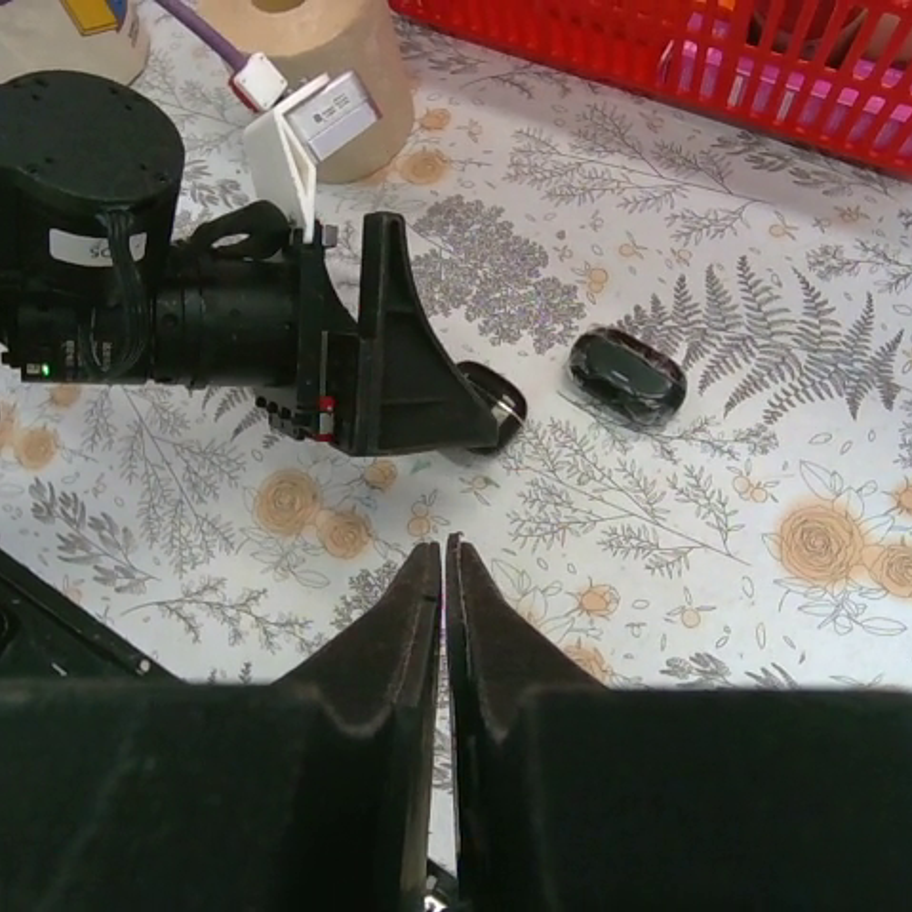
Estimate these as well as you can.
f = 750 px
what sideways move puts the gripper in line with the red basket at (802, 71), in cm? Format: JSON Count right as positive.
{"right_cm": 19.0}
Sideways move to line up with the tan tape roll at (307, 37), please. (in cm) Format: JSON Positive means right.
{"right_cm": -7.8}
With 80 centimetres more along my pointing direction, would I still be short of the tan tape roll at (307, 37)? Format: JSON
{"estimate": false}
